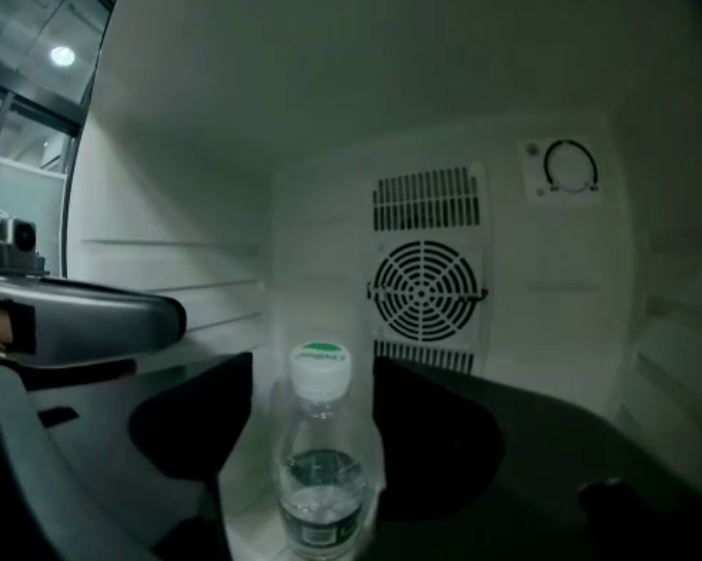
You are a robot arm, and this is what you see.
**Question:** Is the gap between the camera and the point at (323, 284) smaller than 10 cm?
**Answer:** No.

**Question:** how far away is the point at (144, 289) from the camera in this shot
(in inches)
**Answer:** 5.0 in.

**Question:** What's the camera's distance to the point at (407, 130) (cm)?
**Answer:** 16.4 cm.

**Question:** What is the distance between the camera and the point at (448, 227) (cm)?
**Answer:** 16.7 cm.

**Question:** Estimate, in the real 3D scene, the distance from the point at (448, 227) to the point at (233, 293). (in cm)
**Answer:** 21.8 cm.

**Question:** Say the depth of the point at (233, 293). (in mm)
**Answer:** 210 mm.

